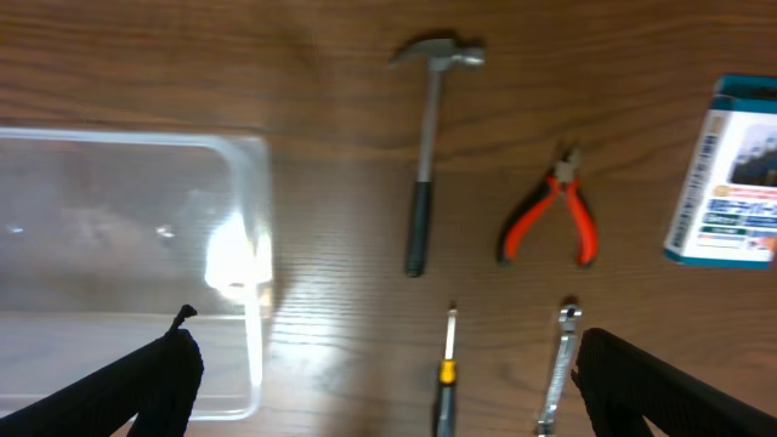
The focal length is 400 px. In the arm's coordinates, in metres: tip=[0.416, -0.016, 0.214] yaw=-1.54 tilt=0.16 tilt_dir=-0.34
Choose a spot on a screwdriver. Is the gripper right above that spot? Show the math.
Screwdriver: pixel (443, 418)
Spot straight below the gripper: (370, 182)
Gap right in the image ~ 0.067 m
Gap up in the image ~ -0.220 m
Image right, in the arm's axes = (cos(yaw), sin(yaw)) = (cos(-1.54), sin(-1.54)) = (0.031, -1.000)
Image up, in the arm's axes = (-sin(yaw), cos(yaw)) = (1.000, 0.031)
Move = gap right * image right + gap up * image up = 0.067 * (0.031, -1.000) + (-0.220) * (1.000, 0.031) = (-0.218, -0.074) m
New position = tip + move = (0.416, -0.016) + (-0.218, -0.074) = (0.198, -0.090) m
Distance to move = sqrt((-0.218)**2 + (-0.074)**2) = 0.230 m
Lined up (within 0.02 m)? 0.230 >= 0.02, so no
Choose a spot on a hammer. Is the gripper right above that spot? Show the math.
Hammer: pixel (446, 55)
Spot straight below the gripper: (370, 182)
Gap right in the image ~ 0.053 m
Gap up in the image ~ 0.092 m
Image right, in the arm's axes = (cos(yaw), sin(yaw)) = (cos(-1.54), sin(-1.54)) = (0.031, -1.000)
Image up, in the arm's axes = (-sin(yaw), cos(yaw)) = (1.000, 0.031)
Move = gap right * image right + gap up * image up = 0.053 * (0.031, -1.000) + 0.092 * (1.000, 0.031) = (0.094, -0.050) m
New position = tip + move = (0.416, -0.016) + (0.094, -0.050) = (0.510, -0.066) m
Distance to move = sqrt(0.094**2 + (-0.050)**2) = 0.106 m
Lined up (within 0.02 m)? 0.106 >= 0.02, so no
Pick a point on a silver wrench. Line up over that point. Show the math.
Silver wrench: pixel (571, 313)
Spot straight below the gripper: (370, 182)
Gap right in the image ~ 0.179 m
Gap up in the image ~ -0.119 m
Image right, in the arm's axes = (cos(yaw), sin(yaw)) = (cos(-1.54), sin(-1.54)) = (0.031, -1.000)
Image up, in the arm's axes = (-sin(yaw), cos(yaw)) = (1.000, 0.031)
Move = gap right * image right + gap up * image up = 0.179 * (0.031, -1.000) + (-0.119) * (1.000, 0.031) = (-0.113, -0.183) m
New position = tip + move = (0.416, -0.016) + (-0.113, -0.183) = (0.303, -0.199) m
Distance to move = sqrt((-0.113)**2 + (-0.183)**2) = 0.215 m
Lined up already (within 0.02 m)? 0.215 >= 0.02, so no
